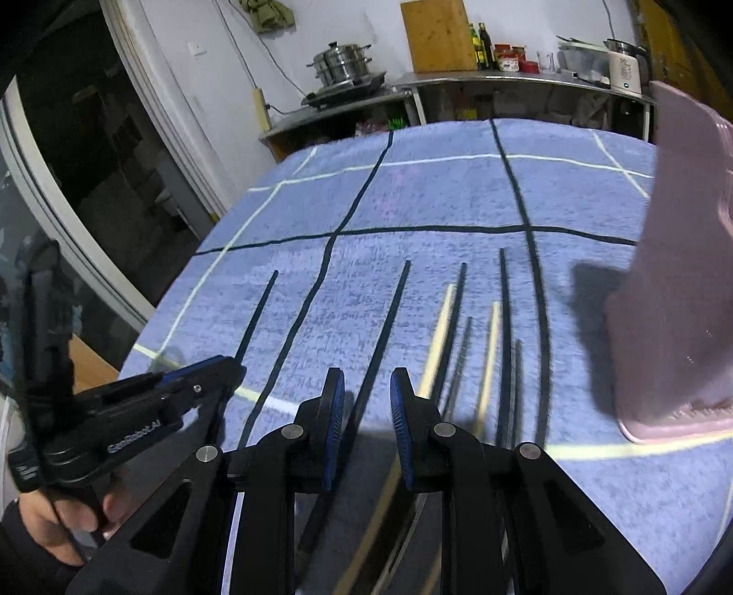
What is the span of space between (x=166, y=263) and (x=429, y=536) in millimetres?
3017

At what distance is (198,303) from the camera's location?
0.863ft

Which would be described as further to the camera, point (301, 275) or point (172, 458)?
point (301, 275)

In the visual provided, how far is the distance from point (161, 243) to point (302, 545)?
3.591 metres

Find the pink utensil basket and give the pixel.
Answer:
(678, 284)

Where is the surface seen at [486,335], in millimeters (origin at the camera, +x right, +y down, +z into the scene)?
(69, 15, 148)

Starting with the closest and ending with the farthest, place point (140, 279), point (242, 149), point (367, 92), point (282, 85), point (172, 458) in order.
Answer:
point (172, 458) → point (367, 92) → point (242, 149) → point (282, 85) → point (140, 279)

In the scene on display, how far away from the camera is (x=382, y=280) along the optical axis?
0.658 feet

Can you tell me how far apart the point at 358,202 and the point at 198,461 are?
0.904 ft

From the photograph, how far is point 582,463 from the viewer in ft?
0.283

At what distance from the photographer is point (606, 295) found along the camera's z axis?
0.431 feet

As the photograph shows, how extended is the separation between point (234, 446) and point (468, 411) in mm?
142

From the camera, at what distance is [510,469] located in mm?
62

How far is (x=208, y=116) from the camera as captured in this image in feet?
2.721

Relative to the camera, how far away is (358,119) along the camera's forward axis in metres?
1.077

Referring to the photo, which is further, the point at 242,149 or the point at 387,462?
the point at 242,149

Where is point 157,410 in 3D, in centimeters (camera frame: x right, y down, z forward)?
(-10.2, 5.1, 10.5)

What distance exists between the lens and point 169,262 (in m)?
2.246
